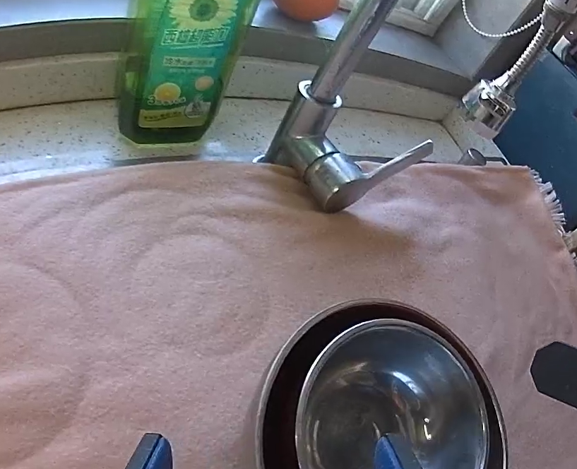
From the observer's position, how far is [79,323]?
0.219 metres

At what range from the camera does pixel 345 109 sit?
53.7cm

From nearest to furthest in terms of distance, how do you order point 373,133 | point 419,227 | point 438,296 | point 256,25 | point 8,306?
point 8,306
point 438,296
point 419,227
point 256,25
point 373,133

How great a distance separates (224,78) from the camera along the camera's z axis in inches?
13.59

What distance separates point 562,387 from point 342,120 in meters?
0.448

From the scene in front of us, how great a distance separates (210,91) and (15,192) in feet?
0.572

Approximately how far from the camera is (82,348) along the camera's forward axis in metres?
0.210

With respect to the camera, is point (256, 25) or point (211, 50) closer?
point (211, 50)

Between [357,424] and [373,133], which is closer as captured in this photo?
[357,424]

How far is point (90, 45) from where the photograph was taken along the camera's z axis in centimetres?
34.9

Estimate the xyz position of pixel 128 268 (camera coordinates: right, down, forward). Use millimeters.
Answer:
(-97, 18, 252)

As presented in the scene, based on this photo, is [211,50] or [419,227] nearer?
[211,50]

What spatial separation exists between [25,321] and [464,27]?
2.189ft

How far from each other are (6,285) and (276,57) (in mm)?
358

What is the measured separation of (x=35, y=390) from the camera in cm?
18.5

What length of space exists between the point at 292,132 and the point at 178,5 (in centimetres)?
13.4

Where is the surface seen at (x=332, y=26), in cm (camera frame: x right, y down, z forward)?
(5.5, -25.9, 49.0)

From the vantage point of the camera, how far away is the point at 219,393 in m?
0.225

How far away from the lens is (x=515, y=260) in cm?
42.3

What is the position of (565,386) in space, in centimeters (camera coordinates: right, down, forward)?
(8.7, 4.2, 10.9)

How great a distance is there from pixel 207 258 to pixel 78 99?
235 millimetres

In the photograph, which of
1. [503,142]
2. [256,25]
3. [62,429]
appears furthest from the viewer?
[503,142]

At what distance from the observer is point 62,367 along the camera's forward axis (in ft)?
0.652
